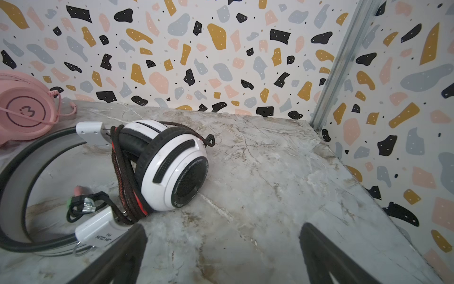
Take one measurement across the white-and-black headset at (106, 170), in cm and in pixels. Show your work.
Actual size ≈ 14.3 cm
Edges: (105, 128), (108, 243)
Size in pixels = √((108 − 105)² + (243 − 128)²) = 115 px
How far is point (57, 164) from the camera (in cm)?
26.8
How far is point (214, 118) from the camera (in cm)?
45.0
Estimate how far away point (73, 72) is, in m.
0.46
